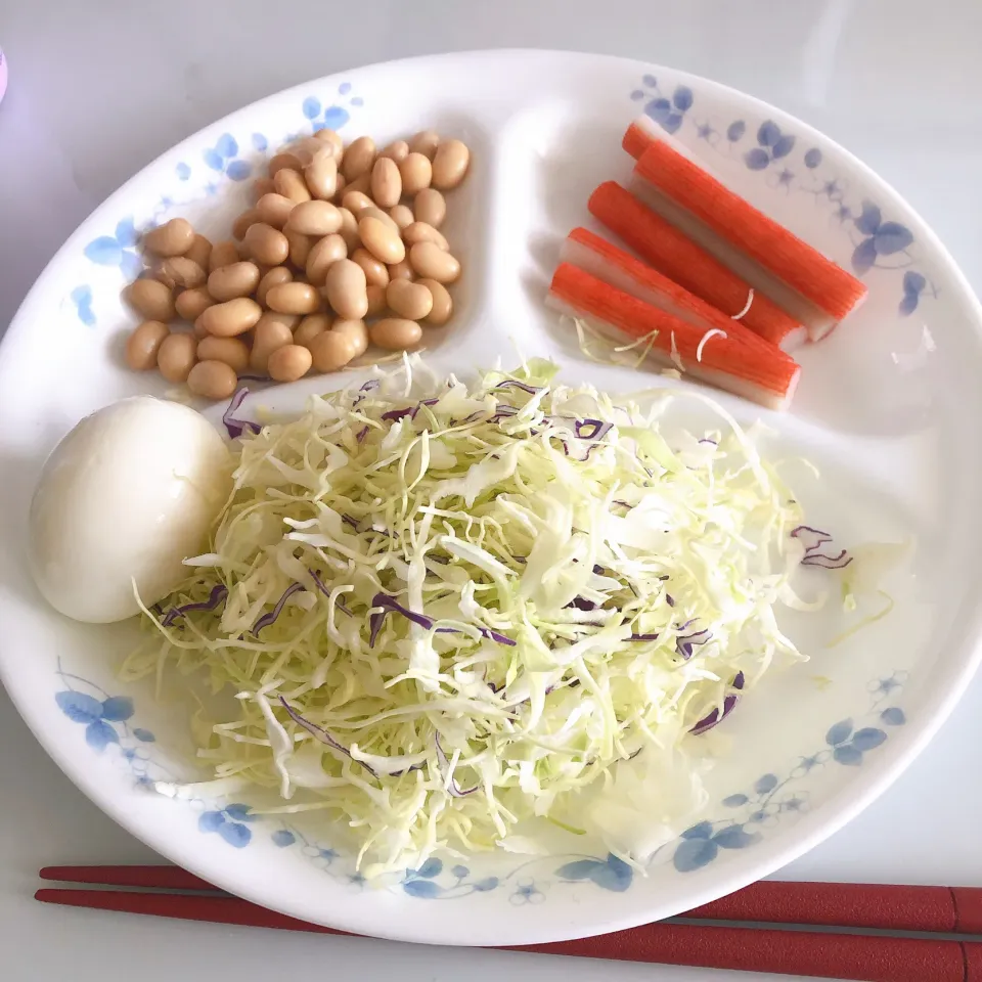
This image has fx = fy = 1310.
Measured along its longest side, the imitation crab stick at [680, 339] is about 3 in.
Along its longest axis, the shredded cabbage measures 6 in.
